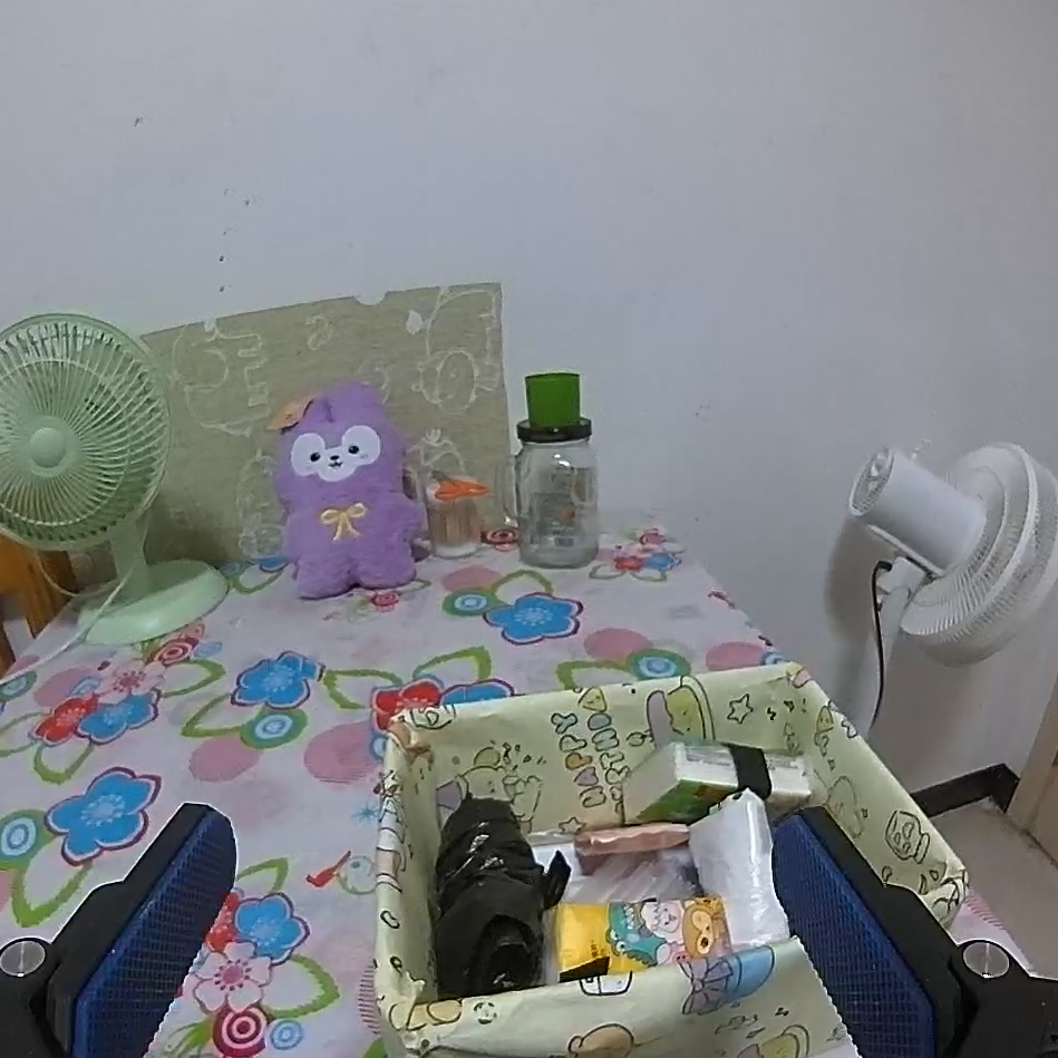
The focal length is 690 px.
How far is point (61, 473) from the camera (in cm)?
48.2
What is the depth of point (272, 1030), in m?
0.253
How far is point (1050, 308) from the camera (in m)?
0.730
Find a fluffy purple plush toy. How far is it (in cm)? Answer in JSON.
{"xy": [349, 514], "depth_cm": 63.9}
